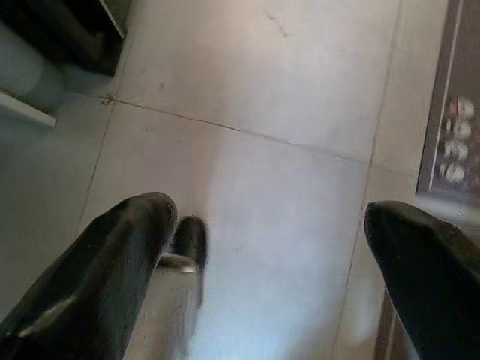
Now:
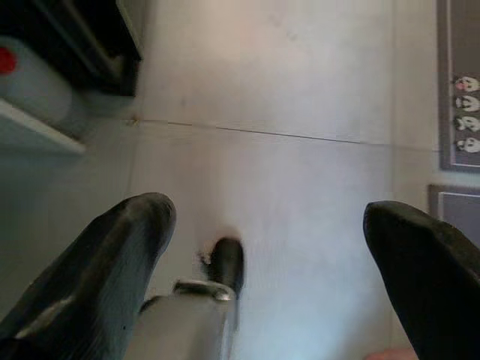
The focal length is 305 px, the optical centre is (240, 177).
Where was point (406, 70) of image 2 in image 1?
[401, 84]
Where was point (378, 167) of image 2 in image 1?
[352, 182]
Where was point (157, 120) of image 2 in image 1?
[133, 104]
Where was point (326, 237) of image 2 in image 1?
[287, 245]
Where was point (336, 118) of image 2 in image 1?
[318, 126]
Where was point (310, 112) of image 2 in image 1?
[292, 117]
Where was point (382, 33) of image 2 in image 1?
[383, 41]
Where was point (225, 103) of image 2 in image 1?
[205, 95]
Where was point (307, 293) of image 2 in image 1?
[259, 297]
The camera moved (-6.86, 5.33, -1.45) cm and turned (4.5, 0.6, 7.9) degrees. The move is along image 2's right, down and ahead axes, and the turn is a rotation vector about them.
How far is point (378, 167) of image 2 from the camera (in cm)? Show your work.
Same point in image 1: (352, 182)
Lens distortion: small
Without the rotation = (352, 182) rotated by (-4.5, -0.6, -7.9) degrees = (350, 191)
Disparity in x = 350 - 378 = -28 px
Pixels from centre = 350 - 240 = 110 px
Depth = (focal length * move right - pixels from centre * move ahead) / disparity = (305 * (-6.86) - 110 * (-1.45)) / (-28) = (-2092.3 - (-159.5)) / (-28) = -1932.8 / (-28) = 69.0 cm
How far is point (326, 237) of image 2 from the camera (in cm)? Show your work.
Same point in image 1: (287, 245)
Lens distortion: small
Without the rotation = (287, 245) rotated by (-4.5, -0.6, -7.9) degrees = (295, 263)
Disparity in x = 295 - 326 = -31 px
Pixels from centre = 295 - 240 = 55 px
Depth = (focal length * move right - pixels from centre * move ahead) / disparity = (305 * (-6.86) - 55 * (-1.45)) / (-31) = (-2092.3 - (-79.75)) / (-31) = -2012.55 / (-31) = 64.9 cm
